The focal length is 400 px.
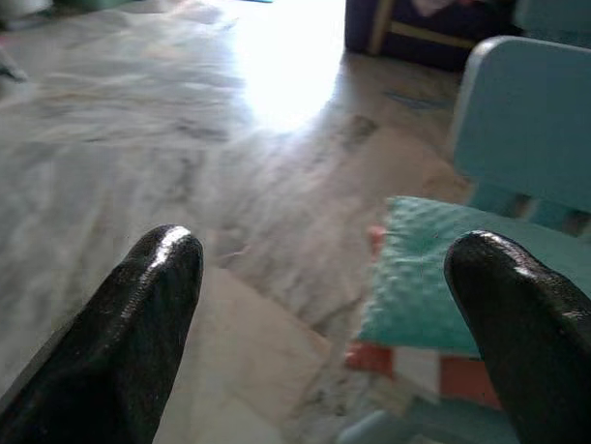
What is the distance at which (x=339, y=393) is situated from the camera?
2.655ft

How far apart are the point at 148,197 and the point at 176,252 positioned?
1092 millimetres

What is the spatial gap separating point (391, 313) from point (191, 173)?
89.4 centimetres

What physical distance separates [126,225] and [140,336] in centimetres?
104.4

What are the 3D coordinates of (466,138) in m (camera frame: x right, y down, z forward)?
(0.232, -0.113, 0.533)

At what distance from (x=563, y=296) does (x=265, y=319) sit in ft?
2.807

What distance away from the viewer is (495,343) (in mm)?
83

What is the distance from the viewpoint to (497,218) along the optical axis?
53.0cm

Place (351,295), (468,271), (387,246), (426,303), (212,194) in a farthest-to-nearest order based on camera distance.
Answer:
(212,194), (351,295), (387,246), (426,303), (468,271)

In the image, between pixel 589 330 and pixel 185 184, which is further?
pixel 185 184

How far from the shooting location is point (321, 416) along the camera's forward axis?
2.565ft

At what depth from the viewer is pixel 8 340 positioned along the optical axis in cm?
80.5

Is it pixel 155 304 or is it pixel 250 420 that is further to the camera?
pixel 250 420

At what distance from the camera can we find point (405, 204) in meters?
0.567

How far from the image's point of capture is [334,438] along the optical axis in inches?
29.95

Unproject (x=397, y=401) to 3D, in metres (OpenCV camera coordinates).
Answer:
(0.130, 0.231, 0.505)

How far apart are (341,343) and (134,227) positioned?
59.5 centimetres

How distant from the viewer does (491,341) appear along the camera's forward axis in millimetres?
85

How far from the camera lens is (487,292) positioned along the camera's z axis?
86mm

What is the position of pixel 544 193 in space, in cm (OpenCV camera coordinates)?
(35.1, -3.9, 55.1)

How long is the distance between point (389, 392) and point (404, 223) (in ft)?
0.718

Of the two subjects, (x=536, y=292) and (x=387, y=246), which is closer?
(x=536, y=292)

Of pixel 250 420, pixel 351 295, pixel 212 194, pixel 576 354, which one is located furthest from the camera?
pixel 212 194
